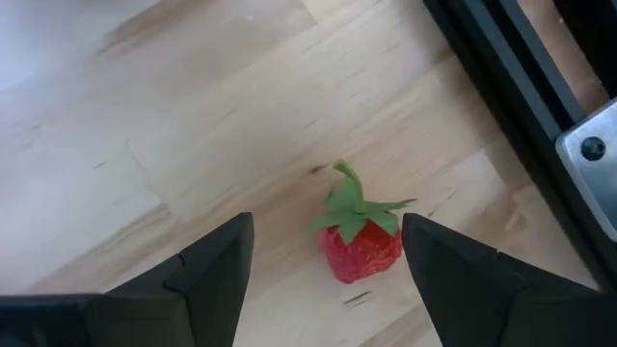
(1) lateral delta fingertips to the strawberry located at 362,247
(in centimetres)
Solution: From here, 1.1 centimetres right.
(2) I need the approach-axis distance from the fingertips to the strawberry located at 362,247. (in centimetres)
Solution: Looks like 1.1 centimetres.
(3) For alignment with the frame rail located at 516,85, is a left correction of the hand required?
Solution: no
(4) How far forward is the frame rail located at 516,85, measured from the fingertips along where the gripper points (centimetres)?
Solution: Still 3.5 centimetres.
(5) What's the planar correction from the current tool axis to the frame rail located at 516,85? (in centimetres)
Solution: Go 7.4 centimetres right and 4.5 centimetres up.
